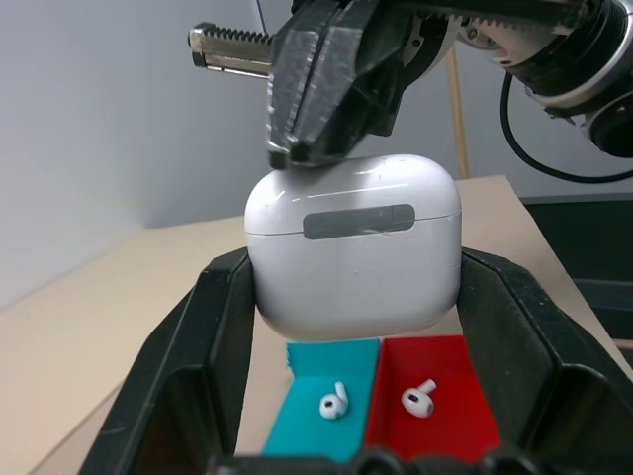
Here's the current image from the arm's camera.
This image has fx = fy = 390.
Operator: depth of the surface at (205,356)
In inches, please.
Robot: 2.4 inches
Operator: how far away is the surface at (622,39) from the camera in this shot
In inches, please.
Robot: 8.1 inches
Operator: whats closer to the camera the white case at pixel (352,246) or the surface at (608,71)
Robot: the white case at pixel (352,246)
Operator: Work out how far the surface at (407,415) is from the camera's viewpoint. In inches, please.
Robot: 9.8 inches
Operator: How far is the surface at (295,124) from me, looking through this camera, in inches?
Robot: 2.8 inches
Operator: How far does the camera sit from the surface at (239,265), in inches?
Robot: 3.4 inches
